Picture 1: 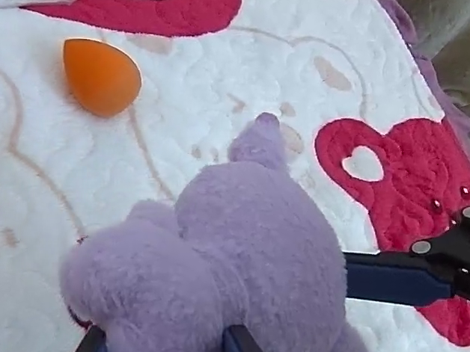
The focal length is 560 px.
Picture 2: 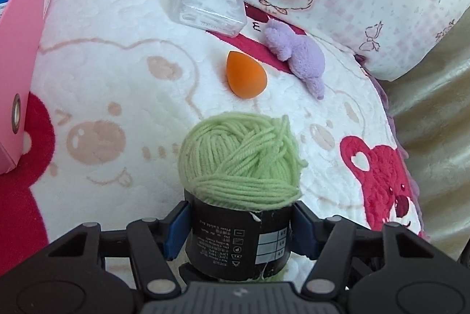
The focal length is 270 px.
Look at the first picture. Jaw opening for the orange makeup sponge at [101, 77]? Looks like 4.5 centimeters.
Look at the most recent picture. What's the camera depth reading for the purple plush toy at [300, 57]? It's roughly 33.7 centimeters from the lens.
